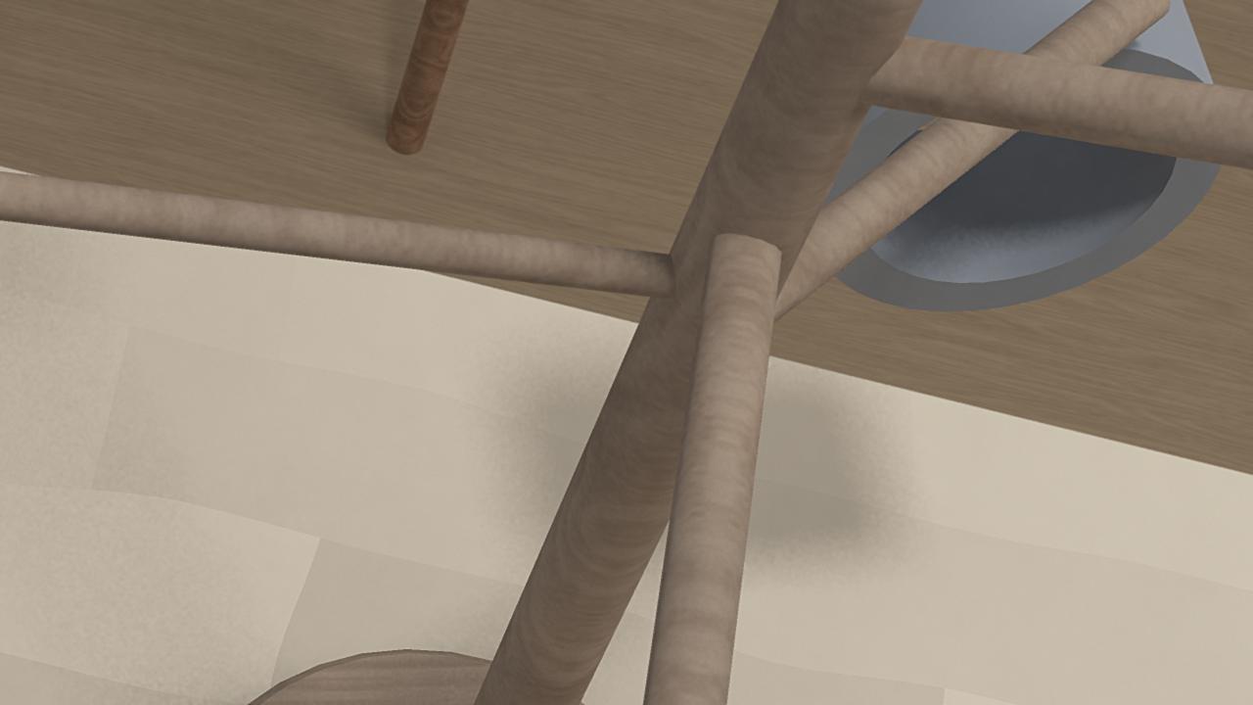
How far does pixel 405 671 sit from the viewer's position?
32.48 inches

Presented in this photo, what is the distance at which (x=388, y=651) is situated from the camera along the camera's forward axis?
2.723ft

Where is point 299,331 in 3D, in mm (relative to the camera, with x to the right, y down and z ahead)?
(-96, -6, 900)

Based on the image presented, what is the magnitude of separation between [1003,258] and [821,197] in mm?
204

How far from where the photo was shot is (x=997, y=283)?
74.9cm

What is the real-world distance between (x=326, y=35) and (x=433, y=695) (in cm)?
147.4

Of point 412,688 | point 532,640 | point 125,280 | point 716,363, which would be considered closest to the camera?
point 716,363

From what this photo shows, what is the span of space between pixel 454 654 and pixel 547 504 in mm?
69

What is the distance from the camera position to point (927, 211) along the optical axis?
0.756 m

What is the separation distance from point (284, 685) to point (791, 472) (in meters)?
0.181

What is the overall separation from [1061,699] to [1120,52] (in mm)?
270

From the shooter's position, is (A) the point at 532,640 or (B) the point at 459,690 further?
(B) the point at 459,690

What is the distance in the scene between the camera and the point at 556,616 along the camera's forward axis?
667mm

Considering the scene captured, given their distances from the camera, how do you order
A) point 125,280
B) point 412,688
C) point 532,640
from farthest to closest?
point 125,280 → point 412,688 → point 532,640

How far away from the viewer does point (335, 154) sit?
7.175ft

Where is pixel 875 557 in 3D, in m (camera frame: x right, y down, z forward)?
(0.074, 0.061, 0.905)

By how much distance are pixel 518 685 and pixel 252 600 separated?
169mm

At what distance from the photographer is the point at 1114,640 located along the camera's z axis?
909 mm

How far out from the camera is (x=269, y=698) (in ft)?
2.656

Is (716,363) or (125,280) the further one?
(125,280)

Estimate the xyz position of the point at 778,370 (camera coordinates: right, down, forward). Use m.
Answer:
(0.047, 0.006, 0.937)

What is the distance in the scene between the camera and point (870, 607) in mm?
894
